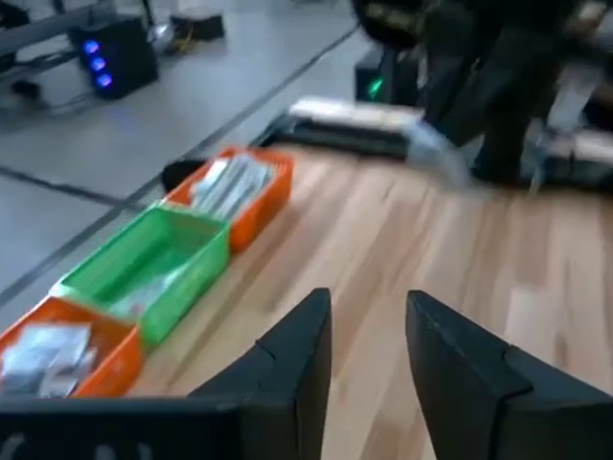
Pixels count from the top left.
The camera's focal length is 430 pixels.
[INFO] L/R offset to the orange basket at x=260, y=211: 4.0 in left
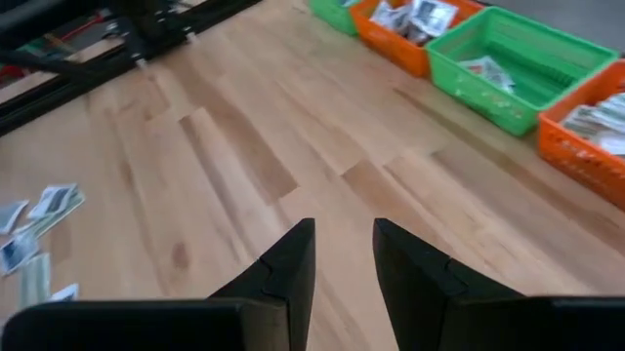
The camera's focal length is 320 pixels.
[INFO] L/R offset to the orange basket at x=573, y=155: 8.7 in right
